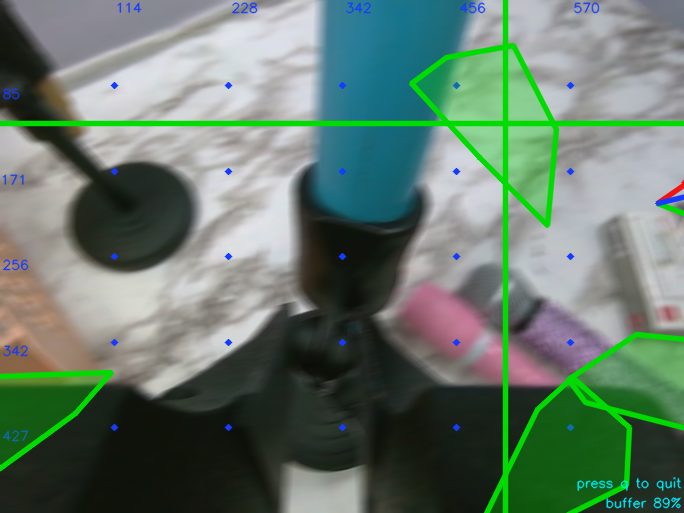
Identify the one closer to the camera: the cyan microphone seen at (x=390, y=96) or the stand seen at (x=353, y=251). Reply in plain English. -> I'd say the cyan microphone.
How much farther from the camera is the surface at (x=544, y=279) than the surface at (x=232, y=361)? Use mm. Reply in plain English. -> It's 295 mm farther away.
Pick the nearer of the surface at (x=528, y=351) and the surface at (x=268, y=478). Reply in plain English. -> The surface at (x=268, y=478) is the nearer one.
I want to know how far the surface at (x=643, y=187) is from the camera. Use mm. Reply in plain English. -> I'd say 434 mm.
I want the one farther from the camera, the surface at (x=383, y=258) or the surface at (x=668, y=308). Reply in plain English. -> The surface at (x=668, y=308).
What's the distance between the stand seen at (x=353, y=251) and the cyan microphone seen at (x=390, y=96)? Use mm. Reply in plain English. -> 49 mm or so.
